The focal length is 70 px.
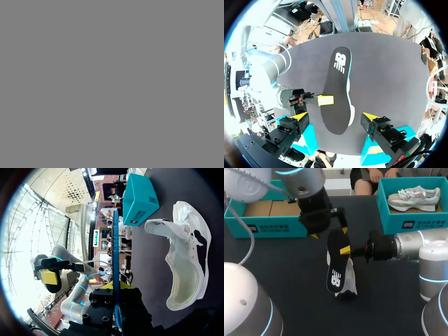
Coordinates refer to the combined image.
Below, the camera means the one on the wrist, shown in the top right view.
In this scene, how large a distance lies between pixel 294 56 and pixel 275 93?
1.367 ft

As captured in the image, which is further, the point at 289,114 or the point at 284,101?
the point at 289,114

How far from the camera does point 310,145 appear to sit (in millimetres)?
411

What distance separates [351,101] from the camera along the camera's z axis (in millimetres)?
410

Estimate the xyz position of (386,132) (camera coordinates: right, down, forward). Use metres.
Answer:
(0.046, 0.043, 0.045)

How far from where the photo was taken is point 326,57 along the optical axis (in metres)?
0.43

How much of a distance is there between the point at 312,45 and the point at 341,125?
0.51 m

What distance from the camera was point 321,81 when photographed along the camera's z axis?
1.479 ft

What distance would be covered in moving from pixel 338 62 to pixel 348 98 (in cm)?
9.7

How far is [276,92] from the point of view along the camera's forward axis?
206 millimetres

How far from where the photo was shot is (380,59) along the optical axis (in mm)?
349

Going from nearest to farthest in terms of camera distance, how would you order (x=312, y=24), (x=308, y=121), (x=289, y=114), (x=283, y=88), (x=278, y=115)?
1. (x=308, y=121)
2. (x=283, y=88)
3. (x=289, y=114)
4. (x=278, y=115)
5. (x=312, y=24)

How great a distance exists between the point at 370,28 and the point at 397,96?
2.837 feet

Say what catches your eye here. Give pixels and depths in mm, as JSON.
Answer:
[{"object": "insole", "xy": [338, 91], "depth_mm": 189}]

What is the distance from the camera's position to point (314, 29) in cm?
124.0

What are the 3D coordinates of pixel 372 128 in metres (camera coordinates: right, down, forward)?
(0.041, 0.048, 0.065)

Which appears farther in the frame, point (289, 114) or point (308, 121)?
point (289, 114)

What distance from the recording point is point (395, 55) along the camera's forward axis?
1.029 ft
